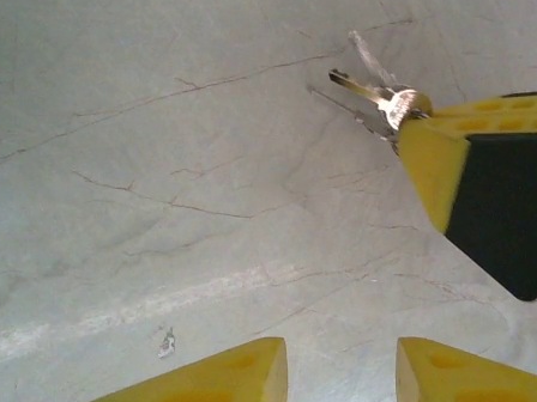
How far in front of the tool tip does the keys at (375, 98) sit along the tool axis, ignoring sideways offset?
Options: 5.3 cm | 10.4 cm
10.4 cm
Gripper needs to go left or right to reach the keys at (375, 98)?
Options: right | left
right
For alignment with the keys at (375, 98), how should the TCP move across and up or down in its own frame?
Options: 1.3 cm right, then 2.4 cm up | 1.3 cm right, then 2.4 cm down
1.3 cm right, then 2.4 cm up
